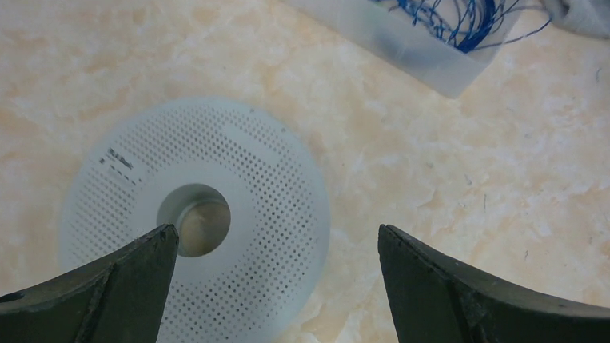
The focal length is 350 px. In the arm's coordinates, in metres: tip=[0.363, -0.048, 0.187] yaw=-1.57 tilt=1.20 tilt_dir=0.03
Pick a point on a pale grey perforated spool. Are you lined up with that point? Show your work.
Pale grey perforated spool: at (201, 143)
Going straight down, the gripper lands at: (286, 262)
Gap right in the image ≈ -0.064 m
Gap up in the image ≈ 0.089 m
Image right, in the arm's axes = (cos(yaw), sin(yaw)) = (cos(-1.57), sin(-1.57)) = (0.001, -1.000)
Image up, in the arm's axes = (-sin(yaw), cos(yaw)) = (1.000, 0.001)
Move = gap right × image right + gap up × image up = -0.064 × (0.001, -1.000) + 0.089 × (1.000, 0.001) = (0.089, 0.064) m
Target = tip + move = (0.363, -0.048) + (0.089, 0.064) = (0.452, 0.016) m
Distance to move = √(0.089² + 0.064²) = 0.110 m
Lined up (within 0.02 m)? 0.110 ≥ 0.02, so no
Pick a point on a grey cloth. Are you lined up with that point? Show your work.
Grey cloth: at (580, 13)
Going straight down, the gripper lands at: (286, 262)
Gap right in the image ≈ 0.298 m
Gap up in the image ≈ 0.255 m
Image right, in the arm's axes = (cos(yaw), sin(yaw)) = (cos(-1.57), sin(-1.57)) = (0.001, -1.000)
Image up, in the arm's axes = (-sin(yaw), cos(yaw)) = (1.000, 0.001)
Move = gap right × image right + gap up × image up = 0.298 × (0.001, -1.000) + 0.255 × (1.000, 0.001) = (0.255, -0.298) m
Target = tip + move = (0.363, -0.048) + (0.255, -0.298) = (0.618, -0.346) m
Distance to move = √(0.255² + (-0.298)²) = 0.392 m
Lined up (within 0.02 m)? 0.392 ≥ 0.02, so no
